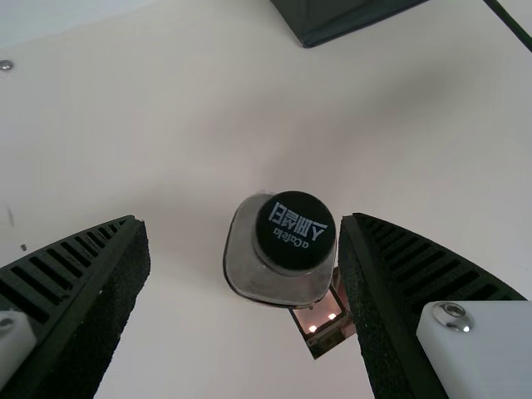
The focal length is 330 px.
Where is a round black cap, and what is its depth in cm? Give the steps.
Location: (294, 226)
Endpoints: (295, 191), (295, 273)
Apparent span = 273 - 191 = 82 px
Real span: about 3.8 cm
Depth = focal length * real span / apparent span = 330 * 3.8 / 82 = 15.3 cm
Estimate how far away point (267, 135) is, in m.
0.35
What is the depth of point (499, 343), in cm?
6.0
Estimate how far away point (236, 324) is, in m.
0.29
